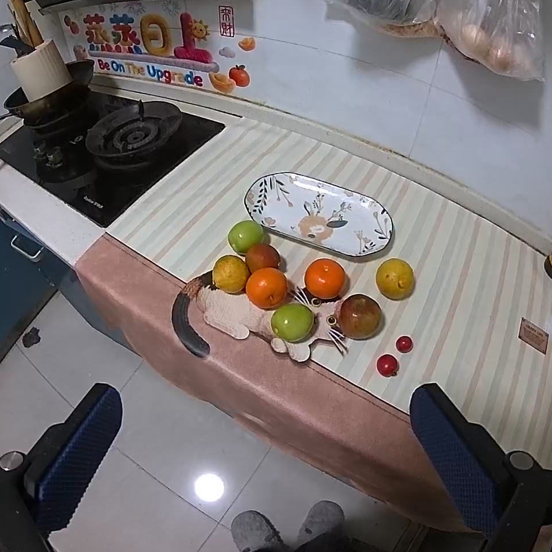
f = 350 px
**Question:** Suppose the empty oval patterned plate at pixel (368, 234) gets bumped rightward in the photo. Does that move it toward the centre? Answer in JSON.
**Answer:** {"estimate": "no"}

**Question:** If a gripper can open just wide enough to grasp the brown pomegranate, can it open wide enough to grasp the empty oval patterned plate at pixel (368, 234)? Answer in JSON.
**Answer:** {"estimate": "no"}

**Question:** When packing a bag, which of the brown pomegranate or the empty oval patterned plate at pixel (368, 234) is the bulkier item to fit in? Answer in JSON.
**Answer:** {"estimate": "the empty oval patterned plate"}

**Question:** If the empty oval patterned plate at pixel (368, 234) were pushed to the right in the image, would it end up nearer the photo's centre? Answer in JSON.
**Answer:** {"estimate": "no"}

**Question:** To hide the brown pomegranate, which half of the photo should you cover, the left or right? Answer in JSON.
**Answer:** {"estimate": "right"}

